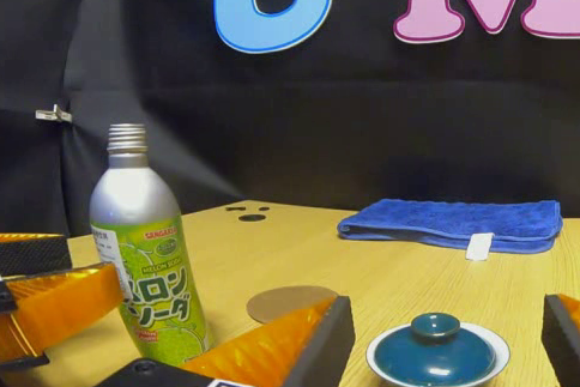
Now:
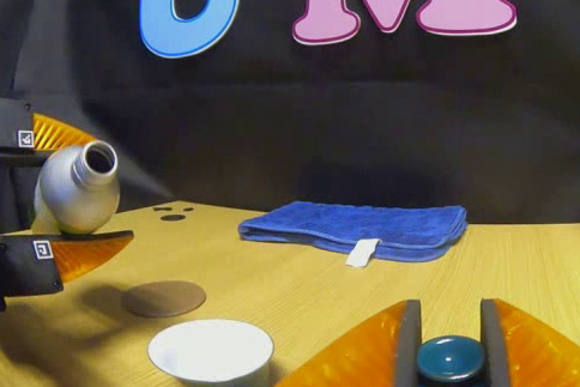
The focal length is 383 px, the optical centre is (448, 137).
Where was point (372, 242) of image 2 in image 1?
[486, 236]
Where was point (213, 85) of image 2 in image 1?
[300, 82]
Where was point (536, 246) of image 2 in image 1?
out of view
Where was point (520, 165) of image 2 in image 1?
out of view
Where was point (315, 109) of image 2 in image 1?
[415, 107]
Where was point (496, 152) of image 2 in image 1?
out of view
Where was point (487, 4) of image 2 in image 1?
out of view
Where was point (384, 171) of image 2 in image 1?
[482, 168]
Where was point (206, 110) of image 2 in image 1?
[292, 107]
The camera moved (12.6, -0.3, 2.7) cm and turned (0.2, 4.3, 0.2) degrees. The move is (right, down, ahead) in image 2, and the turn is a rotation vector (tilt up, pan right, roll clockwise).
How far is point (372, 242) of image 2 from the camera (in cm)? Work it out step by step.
Same point in image 1: (486, 236)
Lens distortion: too large to triangulate
Depth by eye ≈ 53.9 cm
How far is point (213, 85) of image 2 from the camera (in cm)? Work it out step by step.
Same point in image 1: (300, 82)
Lens distortion: too large to triangulate
Depth by eye ≈ 65.2 cm
